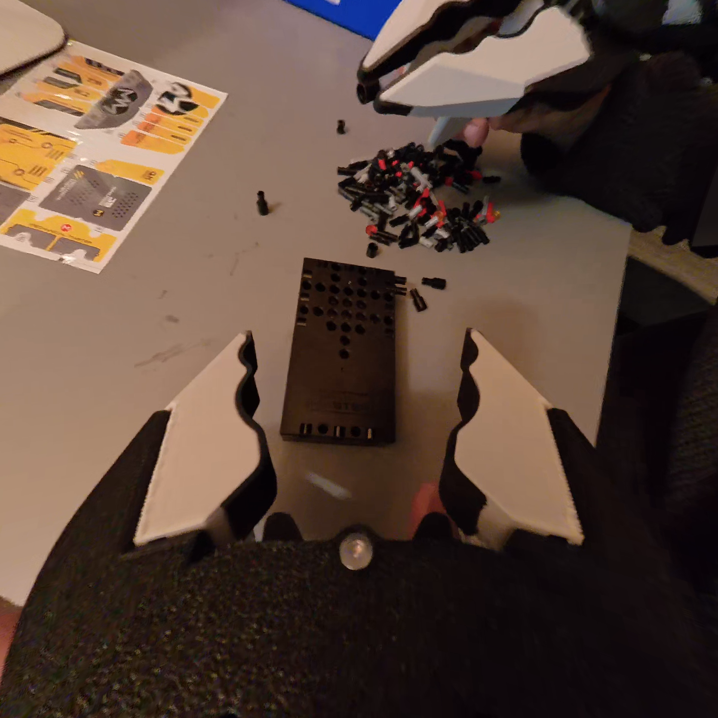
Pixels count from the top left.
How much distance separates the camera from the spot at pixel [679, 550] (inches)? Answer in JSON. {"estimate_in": 5.6}
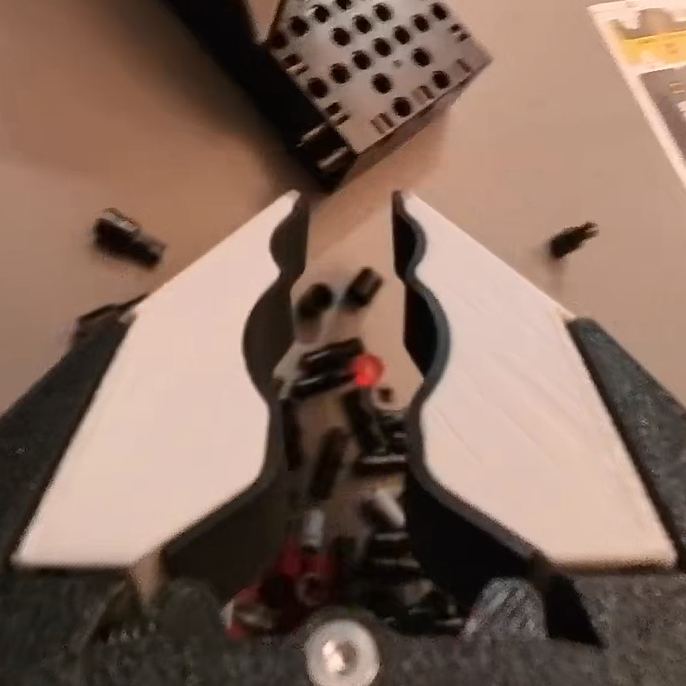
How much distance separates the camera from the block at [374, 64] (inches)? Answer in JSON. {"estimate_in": 6.1}
